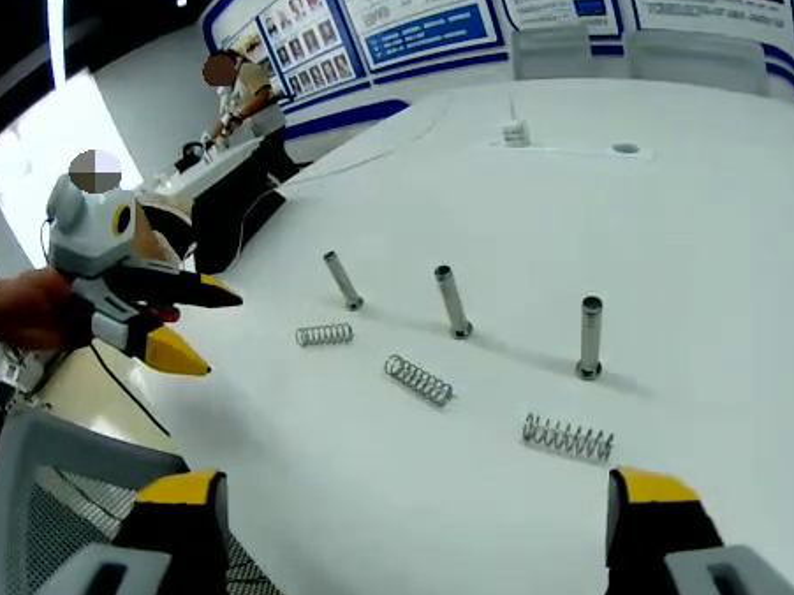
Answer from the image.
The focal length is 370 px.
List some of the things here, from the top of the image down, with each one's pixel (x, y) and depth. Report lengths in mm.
1. blue white wall poster: [249, 41], 2924 mm
2. gray mesh chair: [564, 50], 1498 mm
3. metal cylindrical pin: [352, 300], 333 mm
4. metal cylindrical pin: [460, 326], 266 mm
5. metal spring: [342, 331], 311 mm
6. metal cylindrical pin: [588, 367], 207 mm
7. metal spring: [416, 379], 250 mm
8. metal spring: [581, 442], 180 mm

